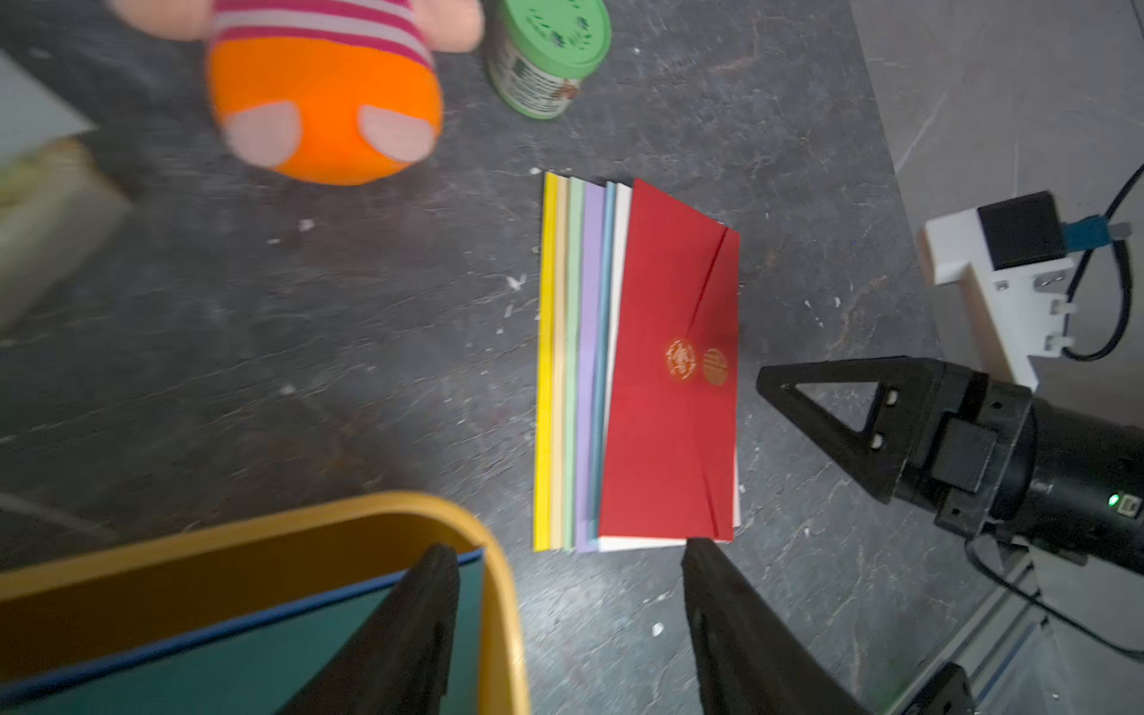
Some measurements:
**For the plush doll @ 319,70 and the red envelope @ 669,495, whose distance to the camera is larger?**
The red envelope

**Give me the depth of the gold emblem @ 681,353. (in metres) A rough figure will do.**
0.29 m

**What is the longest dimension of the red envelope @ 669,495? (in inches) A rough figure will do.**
9 in

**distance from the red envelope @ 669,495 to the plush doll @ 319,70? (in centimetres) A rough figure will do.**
28 cm

